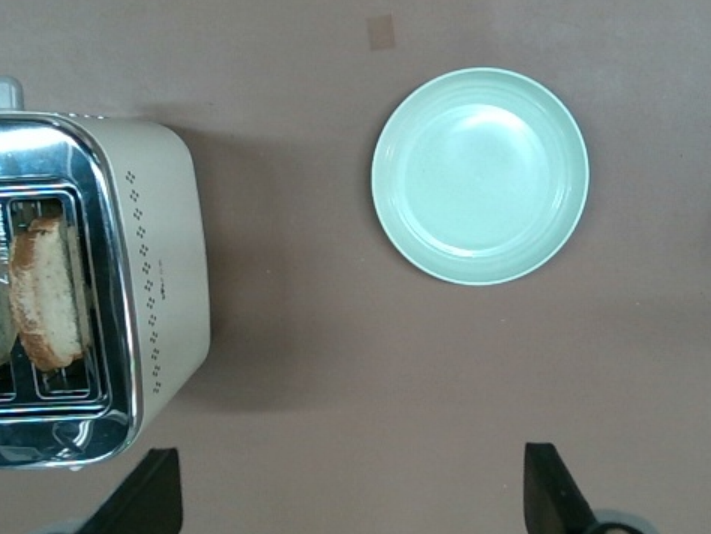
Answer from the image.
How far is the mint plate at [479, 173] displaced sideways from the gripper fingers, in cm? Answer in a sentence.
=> To be in line with the mint plate, the fingertips should slide 9.1 cm right.
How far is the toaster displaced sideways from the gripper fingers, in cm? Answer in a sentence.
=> To be in line with the toaster, the fingertips should slide 17.0 cm left.
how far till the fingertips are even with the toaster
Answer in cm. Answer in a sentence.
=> To be level with the toaster, the gripper must still advance 27.9 cm.
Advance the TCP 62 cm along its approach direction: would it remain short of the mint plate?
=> No.
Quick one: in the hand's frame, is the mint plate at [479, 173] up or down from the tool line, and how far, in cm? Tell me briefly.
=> It's 9.0 cm up in the gripper's frame.
